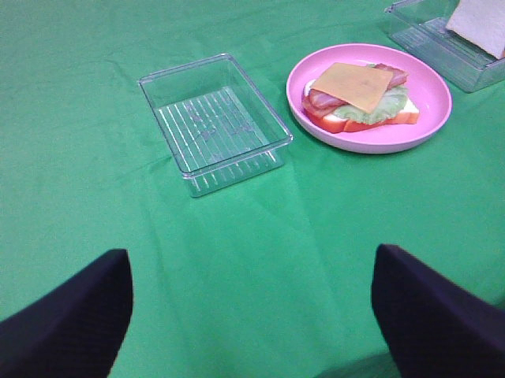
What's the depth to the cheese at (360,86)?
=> 50.4 centimeters
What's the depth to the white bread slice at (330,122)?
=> 49.2 centimeters
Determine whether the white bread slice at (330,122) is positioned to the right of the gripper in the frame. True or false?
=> true
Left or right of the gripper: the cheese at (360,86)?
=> right
